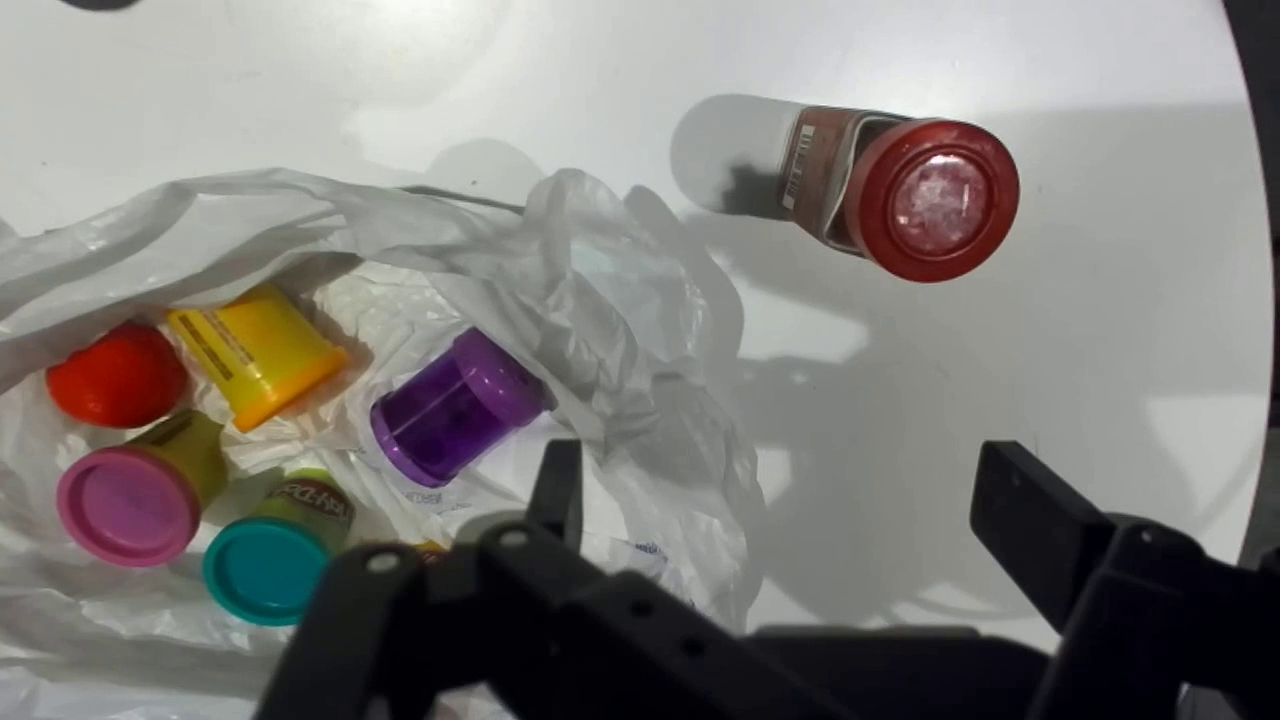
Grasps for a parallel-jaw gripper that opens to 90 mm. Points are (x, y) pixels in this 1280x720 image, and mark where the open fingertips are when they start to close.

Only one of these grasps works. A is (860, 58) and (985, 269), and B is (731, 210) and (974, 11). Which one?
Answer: A

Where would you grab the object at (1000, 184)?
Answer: [[783, 278], [1023, 96]]

